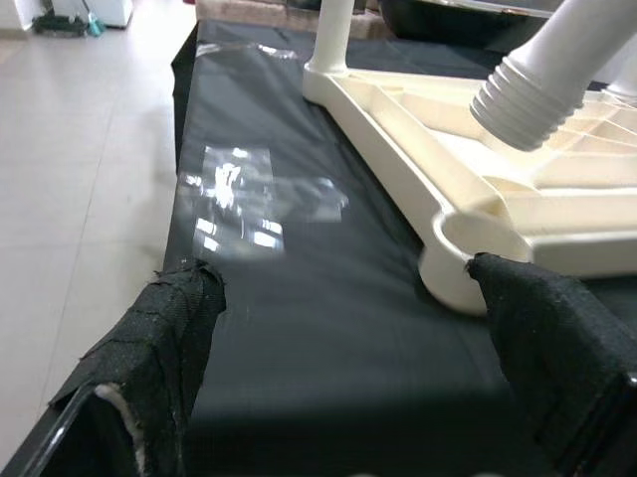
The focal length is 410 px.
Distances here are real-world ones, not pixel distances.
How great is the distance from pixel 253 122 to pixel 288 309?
245 mm

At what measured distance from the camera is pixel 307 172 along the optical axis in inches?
12.89

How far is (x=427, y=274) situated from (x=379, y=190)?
10.8cm

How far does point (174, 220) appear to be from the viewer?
0.251 metres

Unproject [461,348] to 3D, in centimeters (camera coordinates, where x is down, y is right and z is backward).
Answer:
(5.5, 7.0, -20.5)

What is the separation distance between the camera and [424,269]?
23.9cm

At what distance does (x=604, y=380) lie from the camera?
0.061 meters

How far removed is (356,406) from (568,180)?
0.984ft

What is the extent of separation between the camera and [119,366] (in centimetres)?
6.0

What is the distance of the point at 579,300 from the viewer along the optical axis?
7.3 centimetres

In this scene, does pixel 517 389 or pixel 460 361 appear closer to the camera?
pixel 517 389

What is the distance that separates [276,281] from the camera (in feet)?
0.732

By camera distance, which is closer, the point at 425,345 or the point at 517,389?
the point at 517,389

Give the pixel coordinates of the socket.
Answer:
(467, 248)

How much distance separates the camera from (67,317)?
918 millimetres

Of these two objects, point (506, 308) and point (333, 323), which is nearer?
point (506, 308)

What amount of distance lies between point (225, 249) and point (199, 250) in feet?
0.047

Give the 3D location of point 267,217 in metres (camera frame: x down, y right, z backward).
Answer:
(-0.015, -0.036, -0.271)
